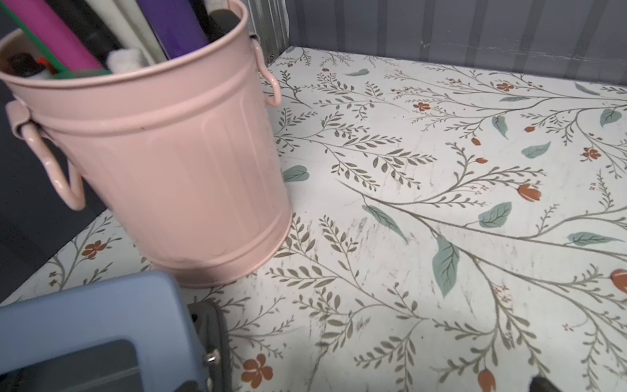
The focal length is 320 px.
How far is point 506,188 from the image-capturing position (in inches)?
8.33

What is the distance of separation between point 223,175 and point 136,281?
0.172ft

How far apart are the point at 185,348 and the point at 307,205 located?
118 millimetres

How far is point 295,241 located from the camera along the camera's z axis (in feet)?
0.678

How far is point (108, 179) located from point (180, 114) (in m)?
0.041

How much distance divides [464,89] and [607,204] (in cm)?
16.4

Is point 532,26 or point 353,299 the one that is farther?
point 532,26

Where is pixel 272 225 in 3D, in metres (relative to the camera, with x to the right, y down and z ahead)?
(-0.022, 0.016, 0.191)

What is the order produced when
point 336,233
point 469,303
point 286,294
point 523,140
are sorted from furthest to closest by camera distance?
1. point 523,140
2. point 336,233
3. point 286,294
4. point 469,303

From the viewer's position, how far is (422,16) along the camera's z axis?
367mm

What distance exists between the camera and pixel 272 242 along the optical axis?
0.647ft

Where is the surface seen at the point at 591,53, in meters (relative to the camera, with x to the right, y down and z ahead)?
(0.295, -0.142, 0.311)

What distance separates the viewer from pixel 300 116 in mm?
307

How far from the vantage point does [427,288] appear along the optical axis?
170 millimetres

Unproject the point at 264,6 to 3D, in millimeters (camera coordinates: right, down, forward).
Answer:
(-55, -215, 417)

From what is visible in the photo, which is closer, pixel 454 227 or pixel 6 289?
pixel 454 227

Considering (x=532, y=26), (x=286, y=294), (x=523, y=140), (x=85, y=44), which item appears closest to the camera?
(x=85, y=44)

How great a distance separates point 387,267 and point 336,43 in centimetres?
34.2

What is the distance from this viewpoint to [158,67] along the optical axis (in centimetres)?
11.8

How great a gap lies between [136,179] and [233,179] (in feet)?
0.124

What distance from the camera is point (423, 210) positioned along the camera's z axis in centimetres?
20.9

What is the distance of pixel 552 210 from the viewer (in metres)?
0.193

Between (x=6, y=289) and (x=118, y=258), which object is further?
(x=6, y=289)
